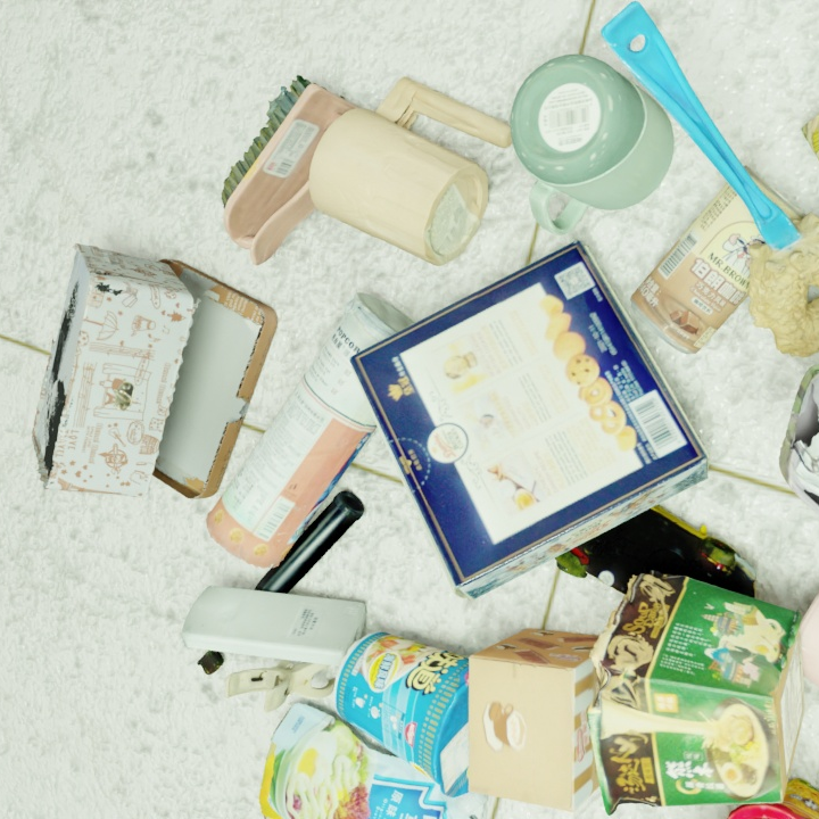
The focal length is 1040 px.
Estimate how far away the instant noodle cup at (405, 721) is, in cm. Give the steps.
Edges: (447, 650), (447, 796)
Physical span ≈ 10.6 cm
Apparent span = 796 − 650 = 146 px
Depth = focal length × physical span ÷ apparent span = 1040 × 10.6 ÷ 146 = 75.5 cm
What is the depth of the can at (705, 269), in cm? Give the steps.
Edges: (753, 219), (656, 330)
Physical span ≈ 9.6 cm
Apparent span = √((753 − 656)² + (330 − 219)²) = 147 px
Depth = focal length × physical span ÷ apparent span = 1040 × 9.6 ÷ 147 = 67.9 cm
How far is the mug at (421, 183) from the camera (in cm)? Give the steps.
Edges: (322, 134), (486, 210)
Physical span ≈ 13.2 cm
Apparent span = √((486 − 322)² + (210 − 134)²) = 181 px
Depth = focal length × physical span ÷ apparent span = 1040 × 13.2 ÷ 181 = 75.8 cm
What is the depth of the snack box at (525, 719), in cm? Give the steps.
Edges: (532, 628), (532, 803)
Physical span ≈ 12.0 cm
Apparent span = 803 − 628 = 175 px
Depth = focal length × physical span ÷ apparent span = 1040 × 12.0 ÷ 175 = 71.3 cm
